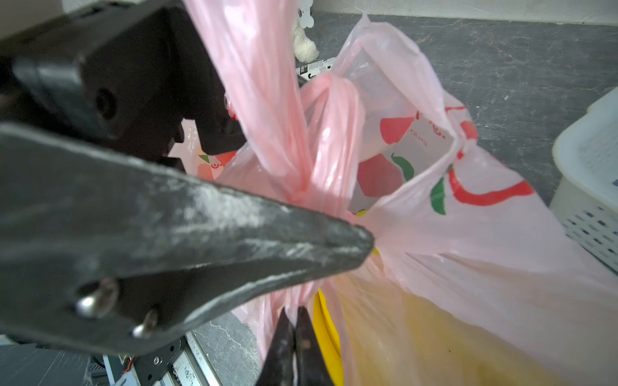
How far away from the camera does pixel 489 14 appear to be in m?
0.406

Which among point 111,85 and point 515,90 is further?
point 515,90

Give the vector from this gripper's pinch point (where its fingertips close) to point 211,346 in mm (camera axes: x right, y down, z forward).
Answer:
(-117, 141, 196)

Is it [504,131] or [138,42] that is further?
[504,131]

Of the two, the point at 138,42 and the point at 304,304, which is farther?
the point at 304,304

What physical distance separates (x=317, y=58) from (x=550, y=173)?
45.3 centimetres

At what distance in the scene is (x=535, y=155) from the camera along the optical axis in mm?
270

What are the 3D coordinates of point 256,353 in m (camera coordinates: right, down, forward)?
(-0.052, 0.186, 0.270)

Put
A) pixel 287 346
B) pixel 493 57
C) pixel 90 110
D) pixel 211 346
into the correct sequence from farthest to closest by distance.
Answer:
pixel 493 57
pixel 211 346
pixel 287 346
pixel 90 110

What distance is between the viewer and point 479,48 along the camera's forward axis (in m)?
0.373

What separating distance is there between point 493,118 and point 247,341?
0.444m

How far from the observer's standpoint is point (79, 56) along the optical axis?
0.048m

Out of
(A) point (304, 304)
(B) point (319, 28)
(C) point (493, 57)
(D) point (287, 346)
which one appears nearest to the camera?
(D) point (287, 346)

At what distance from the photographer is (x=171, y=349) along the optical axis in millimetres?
299

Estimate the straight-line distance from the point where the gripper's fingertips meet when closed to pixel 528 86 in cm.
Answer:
44.6

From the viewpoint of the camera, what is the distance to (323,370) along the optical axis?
0.061 metres

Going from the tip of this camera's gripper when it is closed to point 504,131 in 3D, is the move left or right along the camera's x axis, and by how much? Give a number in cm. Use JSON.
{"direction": "right", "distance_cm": 28.3}

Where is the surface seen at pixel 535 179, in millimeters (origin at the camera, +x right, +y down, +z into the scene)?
(284, -15, 258)

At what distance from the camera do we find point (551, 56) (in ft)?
1.063

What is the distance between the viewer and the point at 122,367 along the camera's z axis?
316 millimetres

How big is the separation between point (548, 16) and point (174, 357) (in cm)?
76.8

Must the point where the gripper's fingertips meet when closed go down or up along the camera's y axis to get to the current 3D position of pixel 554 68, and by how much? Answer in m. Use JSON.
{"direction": "up", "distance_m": 0.219}

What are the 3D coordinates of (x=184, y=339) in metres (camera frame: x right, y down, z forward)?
(-0.158, 0.191, 0.302)

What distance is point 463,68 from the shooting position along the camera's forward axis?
14.37 inches

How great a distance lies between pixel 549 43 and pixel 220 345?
64.1cm

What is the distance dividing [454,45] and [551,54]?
0.131m
